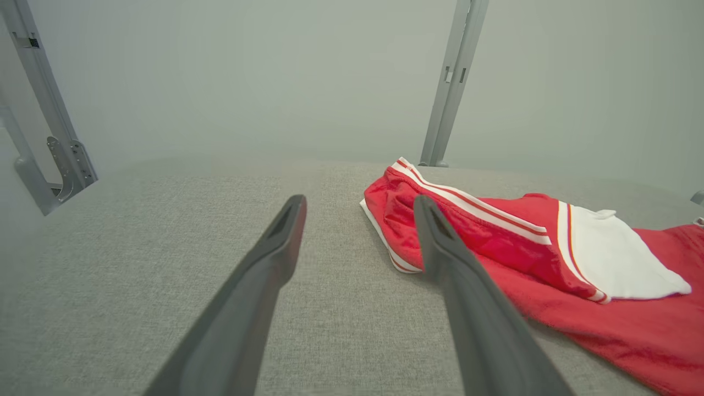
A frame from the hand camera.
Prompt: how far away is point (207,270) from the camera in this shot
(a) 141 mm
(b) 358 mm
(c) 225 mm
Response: c

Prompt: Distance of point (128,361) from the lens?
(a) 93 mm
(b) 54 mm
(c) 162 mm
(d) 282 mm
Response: c

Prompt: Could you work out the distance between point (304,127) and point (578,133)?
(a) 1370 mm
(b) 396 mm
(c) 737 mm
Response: c

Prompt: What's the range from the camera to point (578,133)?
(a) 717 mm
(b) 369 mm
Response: a

